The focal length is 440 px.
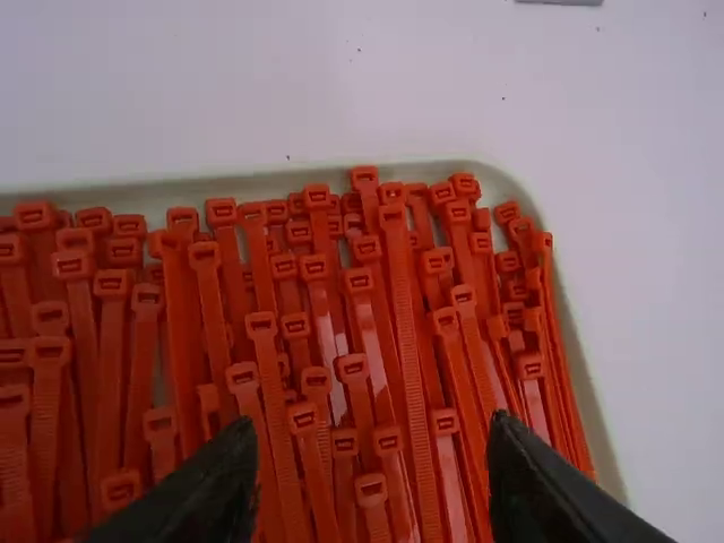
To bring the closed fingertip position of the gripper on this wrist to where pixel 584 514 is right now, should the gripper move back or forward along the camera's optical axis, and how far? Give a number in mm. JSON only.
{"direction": "back", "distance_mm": 38}

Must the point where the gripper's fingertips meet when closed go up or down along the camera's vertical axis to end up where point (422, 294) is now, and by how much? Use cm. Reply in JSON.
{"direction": "up", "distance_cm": 2.8}

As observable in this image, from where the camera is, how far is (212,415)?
12.8 cm

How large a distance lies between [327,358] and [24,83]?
0.139m

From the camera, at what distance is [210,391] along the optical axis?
128 mm

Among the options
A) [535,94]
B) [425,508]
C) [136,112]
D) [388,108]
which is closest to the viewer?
[425,508]

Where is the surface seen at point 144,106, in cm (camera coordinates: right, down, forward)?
(-8.2, -6.1, 15.8)

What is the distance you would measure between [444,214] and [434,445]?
8.1 cm

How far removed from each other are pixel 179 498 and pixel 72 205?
0.113 meters

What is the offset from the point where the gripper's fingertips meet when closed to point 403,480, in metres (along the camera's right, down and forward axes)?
(0.009, 0.029, 0.042)

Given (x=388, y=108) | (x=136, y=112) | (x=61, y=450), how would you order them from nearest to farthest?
(x=61, y=450) → (x=136, y=112) → (x=388, y=108)

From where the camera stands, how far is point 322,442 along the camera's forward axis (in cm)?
13.3

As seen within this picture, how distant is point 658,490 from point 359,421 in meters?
0.131

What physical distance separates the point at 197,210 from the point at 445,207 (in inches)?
3.43

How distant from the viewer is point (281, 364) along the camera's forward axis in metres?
0.138

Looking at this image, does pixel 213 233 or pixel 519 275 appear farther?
pixel 519 275

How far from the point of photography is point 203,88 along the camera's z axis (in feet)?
0.547

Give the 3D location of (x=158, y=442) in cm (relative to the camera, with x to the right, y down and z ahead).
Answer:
(-5.9, 4.6, 12.1)

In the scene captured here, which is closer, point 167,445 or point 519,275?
point 167,445

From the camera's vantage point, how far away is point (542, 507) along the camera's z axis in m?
0.067

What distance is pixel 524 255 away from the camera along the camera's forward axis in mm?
174

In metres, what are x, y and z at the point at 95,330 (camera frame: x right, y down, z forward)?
(-0.079, 0.016, 0.126)

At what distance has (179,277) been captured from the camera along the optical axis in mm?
135

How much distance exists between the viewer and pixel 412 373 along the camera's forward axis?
0.475 ft

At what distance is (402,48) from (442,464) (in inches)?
6.84

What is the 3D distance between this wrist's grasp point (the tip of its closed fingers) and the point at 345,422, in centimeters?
4.6

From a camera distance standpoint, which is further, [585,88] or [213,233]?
[585,88]
